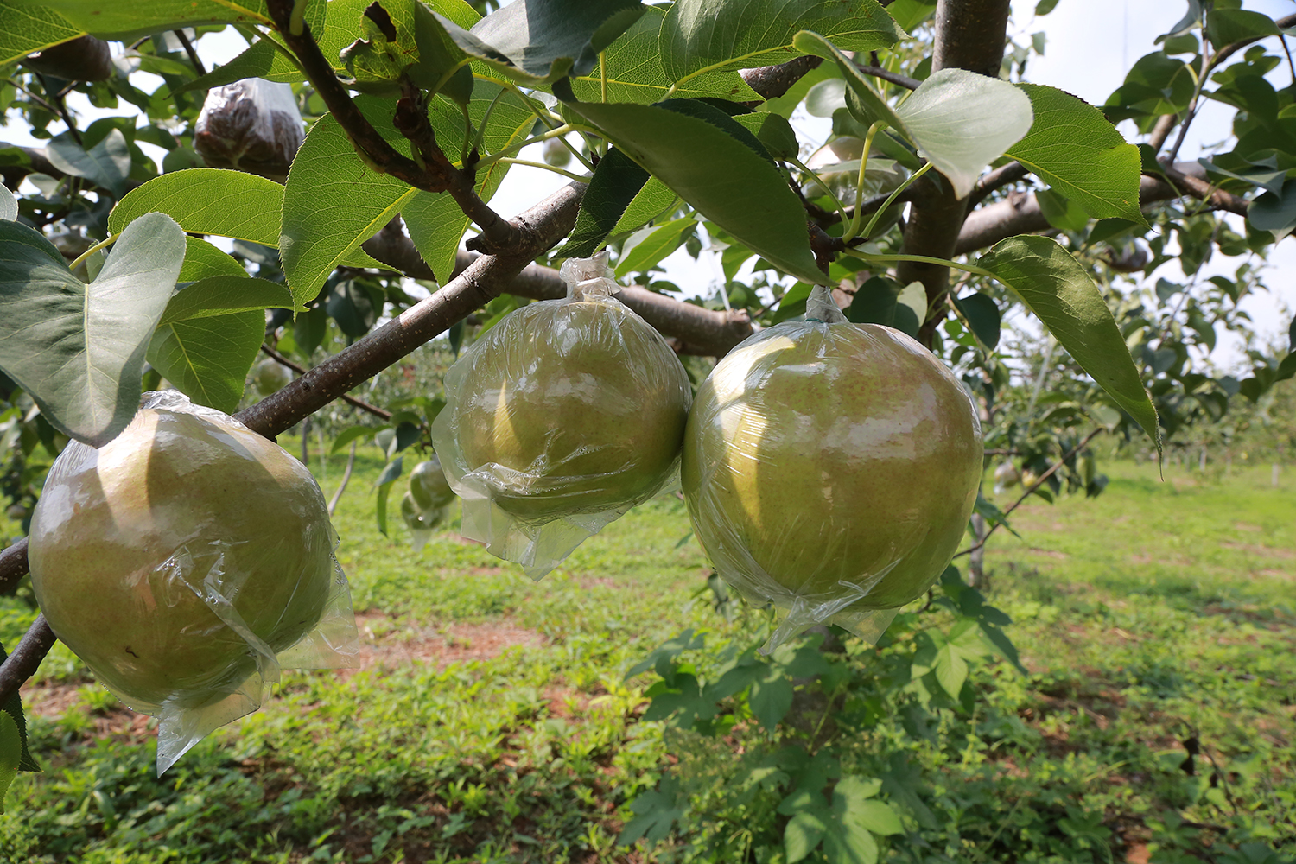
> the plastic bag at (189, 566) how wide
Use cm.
around 10.4 cm
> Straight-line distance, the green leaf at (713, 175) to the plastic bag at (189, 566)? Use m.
around 0.216 m
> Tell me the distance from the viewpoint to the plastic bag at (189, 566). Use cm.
around 29.6 cm
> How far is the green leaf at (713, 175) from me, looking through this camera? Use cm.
around 23.6 cm
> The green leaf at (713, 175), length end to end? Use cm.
around 11.2 cm
